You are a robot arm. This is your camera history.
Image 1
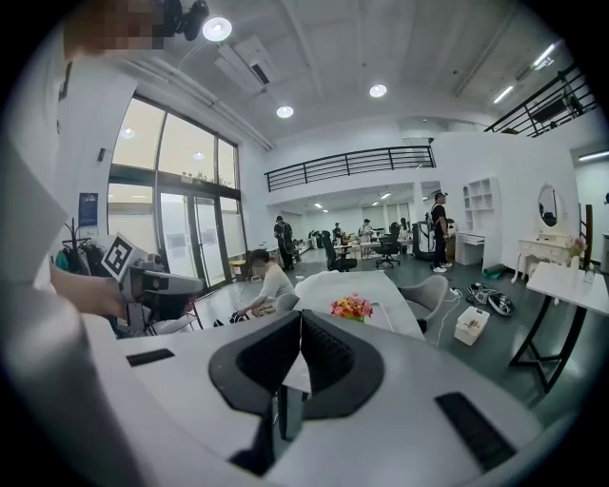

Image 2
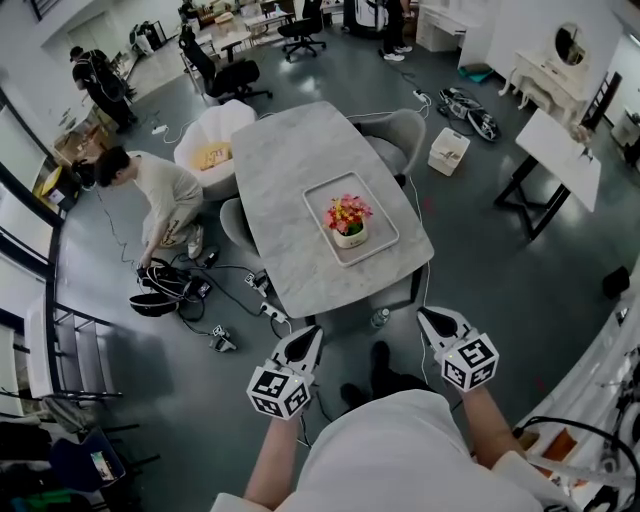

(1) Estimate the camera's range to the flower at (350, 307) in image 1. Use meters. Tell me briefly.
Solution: Around 0.46 metres.
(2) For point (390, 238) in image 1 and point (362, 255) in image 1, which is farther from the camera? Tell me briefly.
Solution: Point (362, 255) in image 1 is more distant.
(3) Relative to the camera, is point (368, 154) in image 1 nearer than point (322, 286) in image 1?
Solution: nope
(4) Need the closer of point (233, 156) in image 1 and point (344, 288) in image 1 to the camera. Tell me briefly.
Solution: It looks like point (344, 288) in image 1 is nearer.
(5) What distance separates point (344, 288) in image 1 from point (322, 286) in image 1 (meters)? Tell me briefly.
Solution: About 0.19 metres, straight-line.
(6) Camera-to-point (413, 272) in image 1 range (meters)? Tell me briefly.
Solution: The camera is 2.62 metres from point (413, 272) in image 1.
